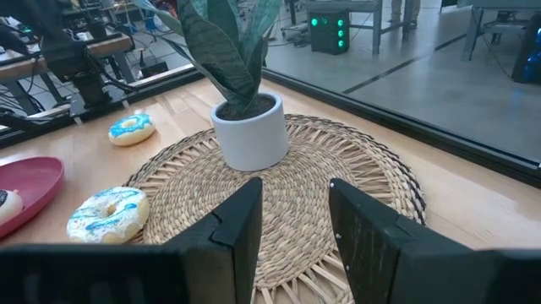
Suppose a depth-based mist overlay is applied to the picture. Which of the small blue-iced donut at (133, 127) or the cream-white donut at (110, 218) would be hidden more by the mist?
The small blue-iced donut
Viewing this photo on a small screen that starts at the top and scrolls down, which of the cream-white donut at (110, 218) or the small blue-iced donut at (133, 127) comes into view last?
The cream-white donut
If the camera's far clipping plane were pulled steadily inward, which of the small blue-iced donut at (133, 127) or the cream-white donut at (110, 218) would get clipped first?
The small blue-iced donut
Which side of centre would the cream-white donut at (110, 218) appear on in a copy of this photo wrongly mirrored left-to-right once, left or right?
Right
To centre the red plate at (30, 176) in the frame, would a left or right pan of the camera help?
Left
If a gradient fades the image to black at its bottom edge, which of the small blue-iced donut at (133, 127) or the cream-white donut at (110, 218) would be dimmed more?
The cream-white donut
